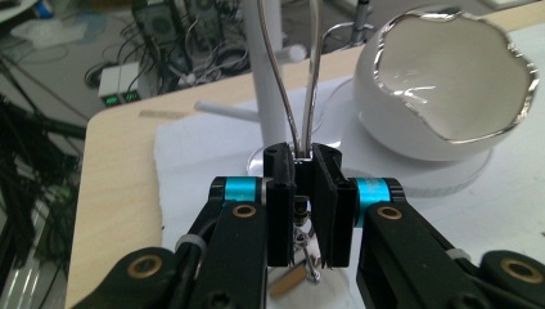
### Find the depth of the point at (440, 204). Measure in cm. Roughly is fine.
25 cm

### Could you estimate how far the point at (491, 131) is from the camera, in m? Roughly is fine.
0.22 m

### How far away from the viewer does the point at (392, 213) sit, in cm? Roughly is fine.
7 cm

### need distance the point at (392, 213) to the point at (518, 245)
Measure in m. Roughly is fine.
0.23 m

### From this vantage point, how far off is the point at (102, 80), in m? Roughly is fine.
1.34 m

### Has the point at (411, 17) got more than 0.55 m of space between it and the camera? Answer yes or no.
no

